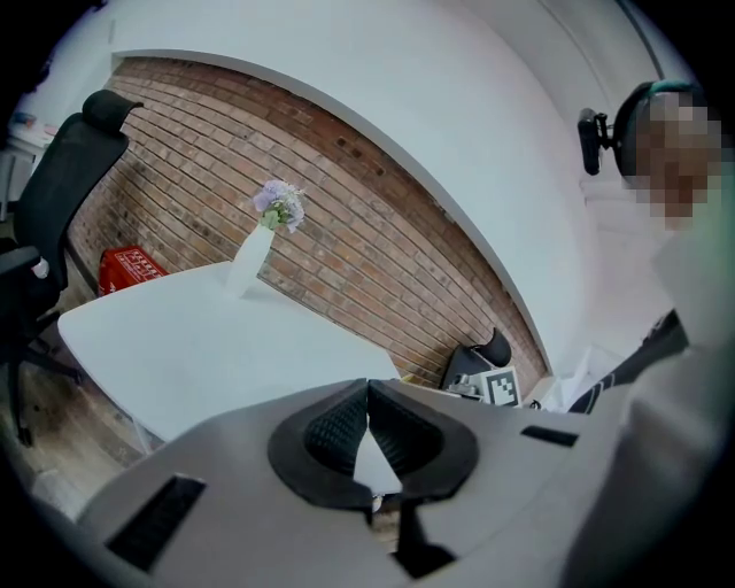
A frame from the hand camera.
how far is the surface at x=450, y=292 from the surface at x=293, y=281 in real life
75.8 cm
Looking at this photo, is the surface at x=293, y=281 farther from the camera than the surface at x=401, y=333? Answer yes or no.
No
How far off is the surface at x=373, y=140 from whoever took this picture?
52.8 cm
The surface at x=394, y=133 vs the surface at x=384, y=231: is the first one nearer the camera? Answer yes or no.
Yes
how far is the surface at x=384, y=231 from the surface at x=394, y=133 in real life
36.9 cm
What distance is the surface at x=330, y=276 from the camera at?
69.5 cm
